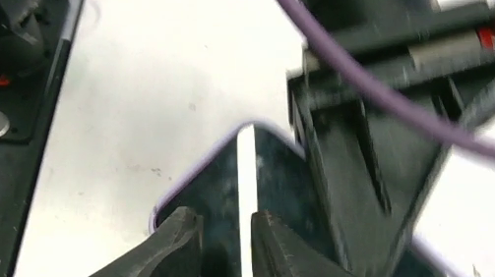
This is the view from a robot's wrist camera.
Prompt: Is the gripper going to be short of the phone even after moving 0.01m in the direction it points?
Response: Yes

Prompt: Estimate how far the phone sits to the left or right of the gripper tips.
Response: 0.010m to the right

